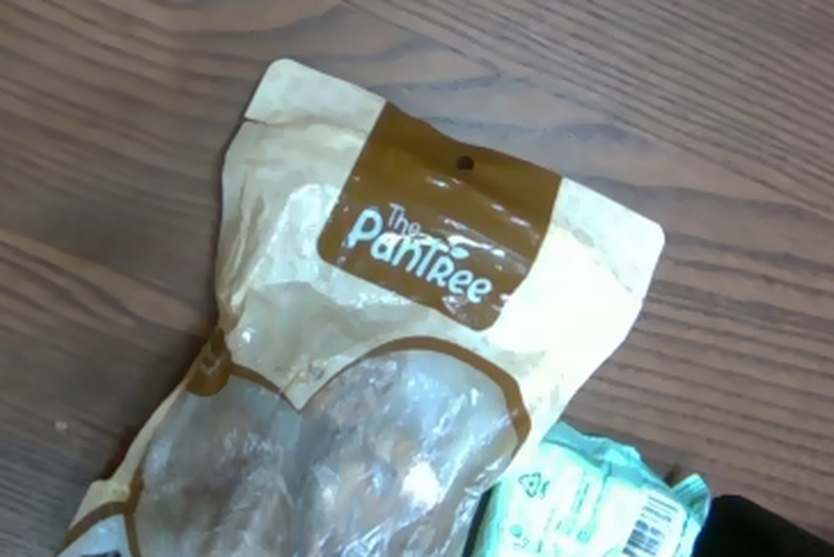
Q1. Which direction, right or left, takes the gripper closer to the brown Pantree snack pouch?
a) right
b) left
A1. a

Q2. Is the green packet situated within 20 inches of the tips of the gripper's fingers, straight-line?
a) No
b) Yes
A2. b

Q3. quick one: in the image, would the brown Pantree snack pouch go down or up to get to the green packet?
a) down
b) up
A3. a

